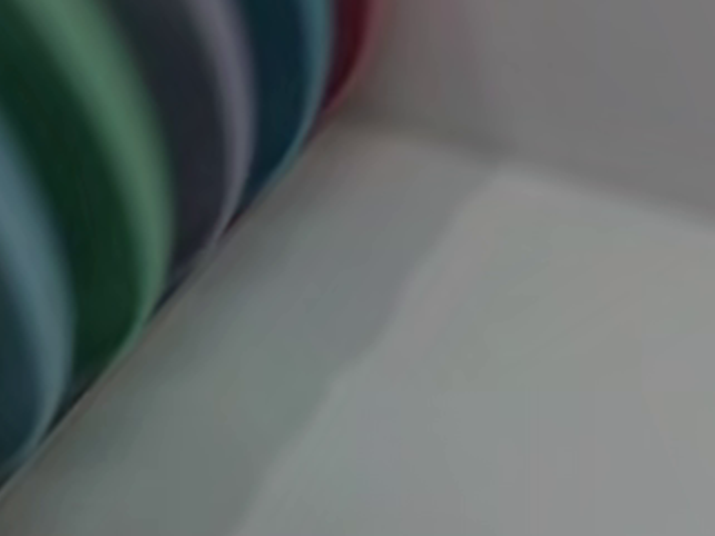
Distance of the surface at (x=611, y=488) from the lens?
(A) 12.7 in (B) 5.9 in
A
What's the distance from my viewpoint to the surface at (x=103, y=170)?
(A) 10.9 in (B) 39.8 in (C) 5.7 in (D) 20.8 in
A
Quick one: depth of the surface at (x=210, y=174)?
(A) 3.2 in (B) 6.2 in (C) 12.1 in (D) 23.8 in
C
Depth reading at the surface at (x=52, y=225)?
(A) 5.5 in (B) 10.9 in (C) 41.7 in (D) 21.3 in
B
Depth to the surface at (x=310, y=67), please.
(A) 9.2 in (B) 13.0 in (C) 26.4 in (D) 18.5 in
B
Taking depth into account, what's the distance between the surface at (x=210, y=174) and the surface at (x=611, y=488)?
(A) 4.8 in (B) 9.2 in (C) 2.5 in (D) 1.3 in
A
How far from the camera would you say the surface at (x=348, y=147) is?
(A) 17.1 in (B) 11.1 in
A
